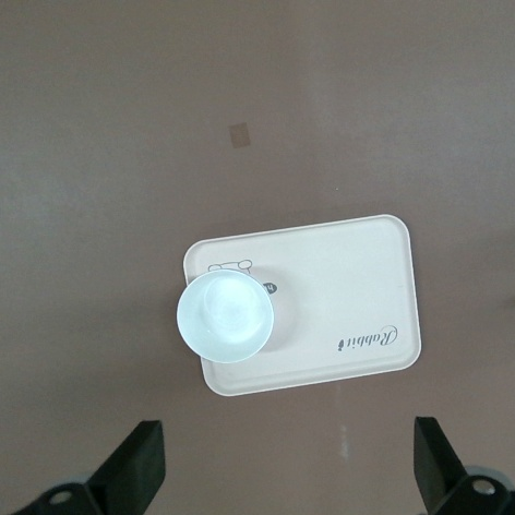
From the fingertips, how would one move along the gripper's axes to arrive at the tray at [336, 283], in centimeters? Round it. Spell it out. four centimetres right; zero centimetres up; forty-two centimetres forward
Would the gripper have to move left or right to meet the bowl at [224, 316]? left
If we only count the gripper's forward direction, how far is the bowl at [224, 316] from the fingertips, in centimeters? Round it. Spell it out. forty centimetres
